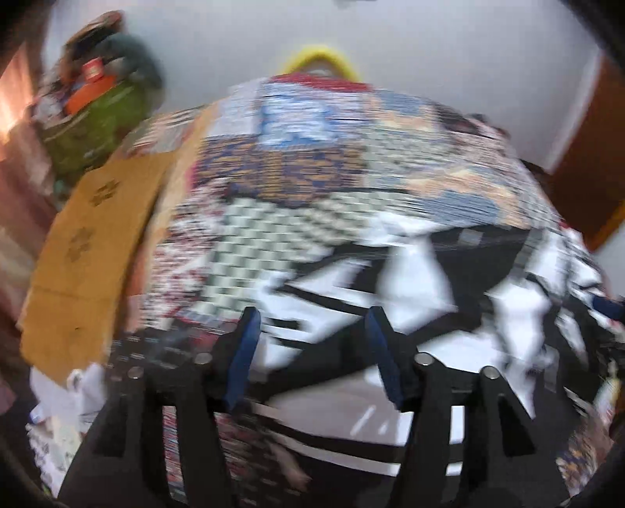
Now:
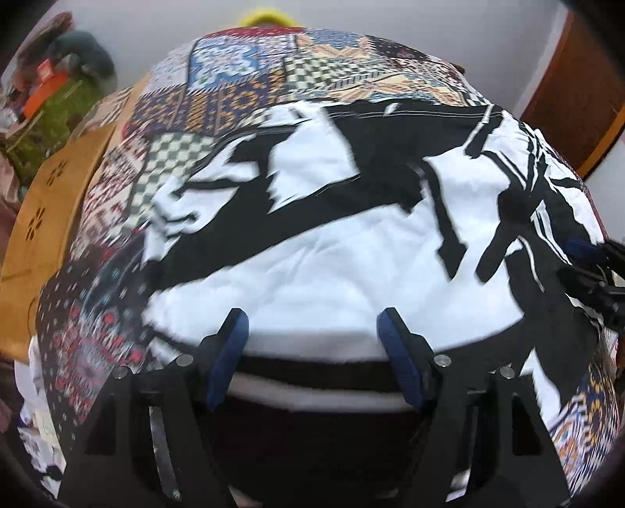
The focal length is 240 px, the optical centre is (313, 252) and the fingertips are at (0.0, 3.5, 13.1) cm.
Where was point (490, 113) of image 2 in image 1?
[545, 237]
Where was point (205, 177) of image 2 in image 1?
[313, 290]
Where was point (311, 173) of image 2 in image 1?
[415, 306]
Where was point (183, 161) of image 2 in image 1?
[262, 234]
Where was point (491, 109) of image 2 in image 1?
[546, 233]
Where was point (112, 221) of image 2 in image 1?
[192, 289]
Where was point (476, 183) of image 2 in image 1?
[527, 310]
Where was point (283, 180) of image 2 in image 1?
[392, 311]
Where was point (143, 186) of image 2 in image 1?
[223, 255]
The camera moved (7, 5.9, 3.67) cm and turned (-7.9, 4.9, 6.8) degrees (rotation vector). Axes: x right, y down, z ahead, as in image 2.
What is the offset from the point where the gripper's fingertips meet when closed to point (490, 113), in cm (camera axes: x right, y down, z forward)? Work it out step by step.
Same point in image 1: (545, 237)
Lens distortion: too large to triangulate
Depth by eye: about 16.0 cm
Right of the camera: about 17.6 cm
Down from the camera: about -13.9 cm
From the fingertips = (right, down, depth) - fingertips = (17.6, -13.9, 16.0) - (0.0, 3.5, 13.1) = (17.6, -17.4, 2.9) cm
Would the fingertips close on that exact spot? no
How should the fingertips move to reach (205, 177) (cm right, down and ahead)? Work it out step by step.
Same point in image 1: (313, 290)
Lens distortion: too large to triangulate
Depth by eye: about 15.6 cm
Right of the camera: about -7.9 cm
Down from the camera: about -5.4 cm
From the fingertips = (right, down, depth) - fingertips = (-7.9, -5.4, 15.6) - (0.0, 3.5, 13.1) = (-7.9, -8.9, 2.5) cm
Would the fingertips close on that exact spot? no
